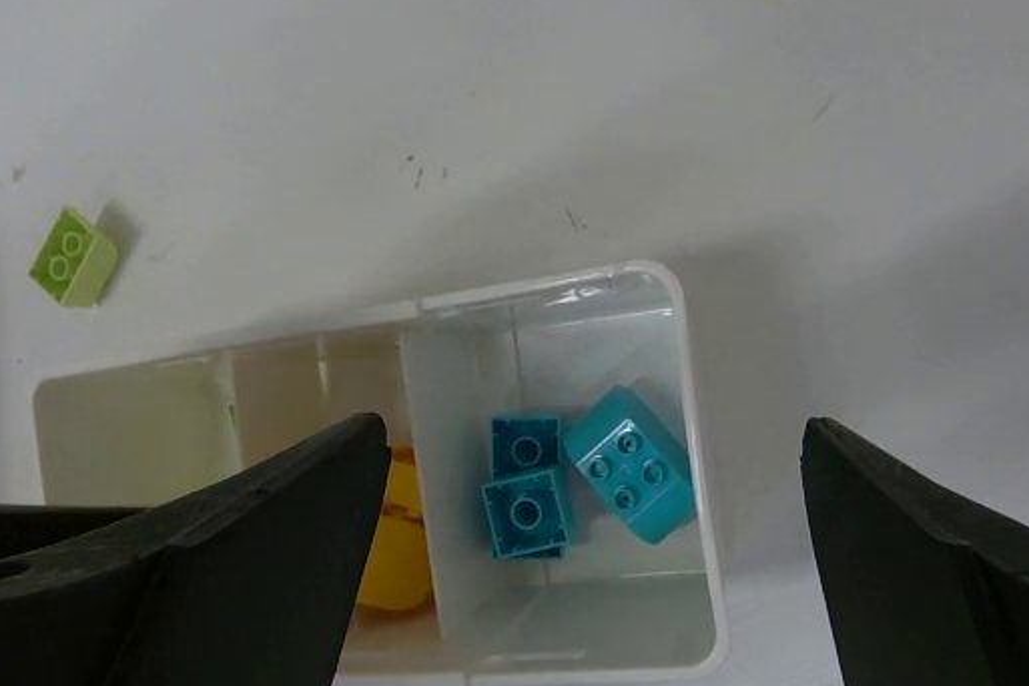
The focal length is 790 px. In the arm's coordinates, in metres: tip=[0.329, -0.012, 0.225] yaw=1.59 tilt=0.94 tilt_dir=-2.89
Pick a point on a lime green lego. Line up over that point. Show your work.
Lime green lego: pixel (75, 263)
Where the gripper would land: (756, 392)
Offset right in the image ≈ -0.373 m
Offset up in the image ≈ 0.067 m
Image right, in the arm's axes = (cos(yaw), sin(yaw)) = (cos(1.59), sin(1.59)) = (-0.019, 1.000)
Image up, in the arm's axes = (-sin(yaw), cos(yaw)) = (-1.000, -0.019)
Move = offset right × image right + offset up × image up = -0.373 × (-0.019, 1.000) + 0.067 × (-1.000, -0.019) = (-0.060, -0.374) m
Goal = tip + move = (0.329, -0.012) + (-0.060, -0.374) = (0.269, -0.386) m
Distance to move = √((-0.060)² + (-0.374)²) = 0.379 m
Lined up before moving (within 0.02 m)? 0.379 ≥ 0.02, so no
